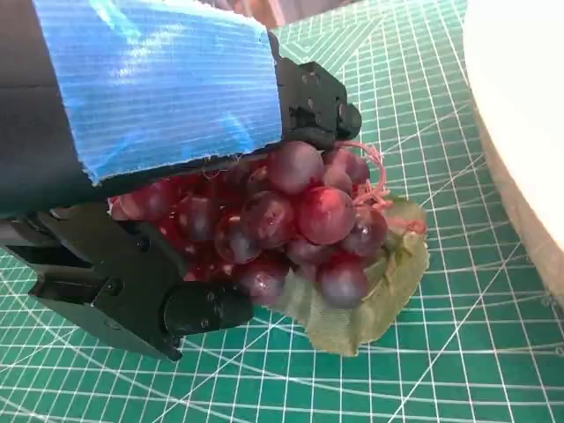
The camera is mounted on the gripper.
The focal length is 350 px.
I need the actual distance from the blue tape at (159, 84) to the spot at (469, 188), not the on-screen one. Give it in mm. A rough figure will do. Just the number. 134
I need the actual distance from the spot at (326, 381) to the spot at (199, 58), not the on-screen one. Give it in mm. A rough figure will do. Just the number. 103
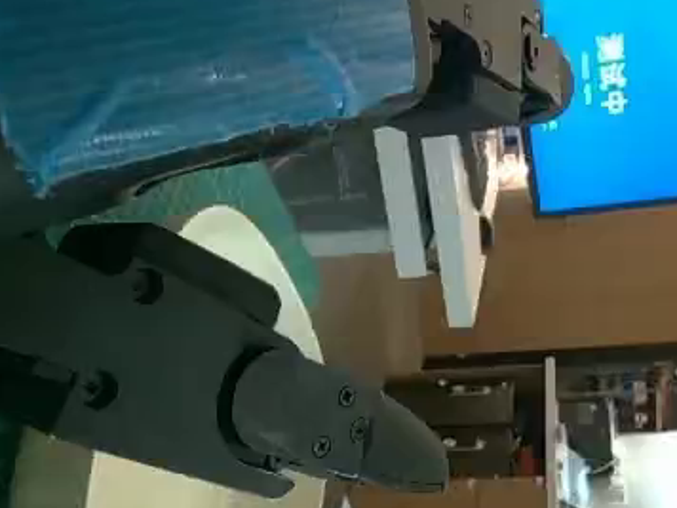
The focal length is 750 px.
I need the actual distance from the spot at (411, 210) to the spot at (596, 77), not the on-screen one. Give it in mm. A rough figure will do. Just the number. 419
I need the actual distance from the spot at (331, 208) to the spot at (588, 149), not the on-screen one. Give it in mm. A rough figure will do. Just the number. 625
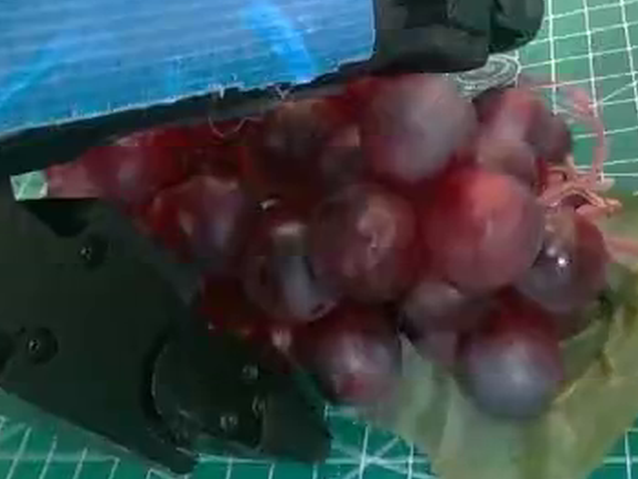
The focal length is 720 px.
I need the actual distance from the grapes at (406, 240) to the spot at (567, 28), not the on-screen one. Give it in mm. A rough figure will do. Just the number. 117
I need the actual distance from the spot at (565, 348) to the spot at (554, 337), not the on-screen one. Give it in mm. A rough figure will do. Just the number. 6
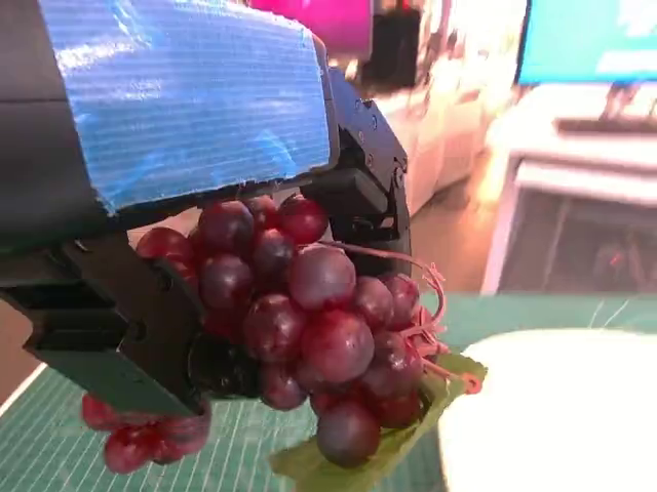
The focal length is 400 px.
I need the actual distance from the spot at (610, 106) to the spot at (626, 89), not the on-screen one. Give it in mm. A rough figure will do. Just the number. 54
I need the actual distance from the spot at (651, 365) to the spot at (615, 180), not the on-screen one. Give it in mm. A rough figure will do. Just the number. 981
